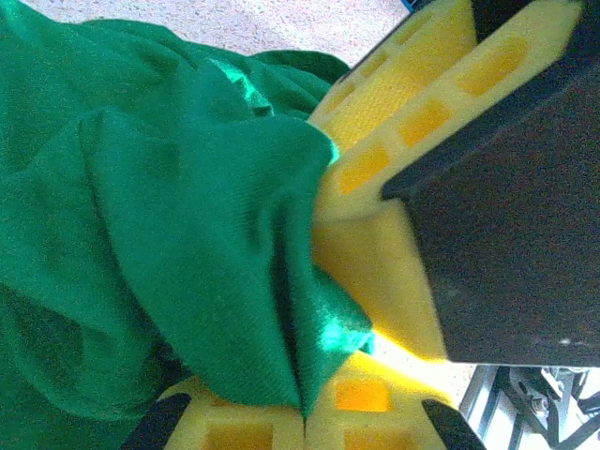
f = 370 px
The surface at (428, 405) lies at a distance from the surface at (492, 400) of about 27 cm.
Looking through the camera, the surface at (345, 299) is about 6 cm away.
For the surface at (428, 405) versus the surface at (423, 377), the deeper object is the surface at (423, 377).
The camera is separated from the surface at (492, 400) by 28 cm.
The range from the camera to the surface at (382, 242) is 5 cm.
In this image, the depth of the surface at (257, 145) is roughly 7 cm.
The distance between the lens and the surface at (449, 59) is 8 cm.
